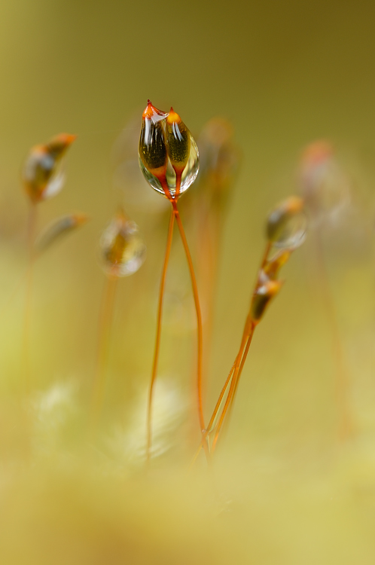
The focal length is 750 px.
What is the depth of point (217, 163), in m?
0.045
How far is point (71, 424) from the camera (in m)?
0.040
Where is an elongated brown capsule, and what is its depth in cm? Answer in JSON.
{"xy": [153, 143], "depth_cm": 2.9}
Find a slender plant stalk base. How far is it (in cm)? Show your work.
Position in the image: (157, 334)
Edge pixels: (146, 459), (171, 212)
Span in the image = sqrt((171 - 146)**2 + (459 - 212)**2) = 248 px
Physical span ~ 1.1 cm
Depth = focal length * physical span / span in the image = 750 * 1.1 / 248 = 3.3 cm
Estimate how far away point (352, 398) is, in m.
0.044
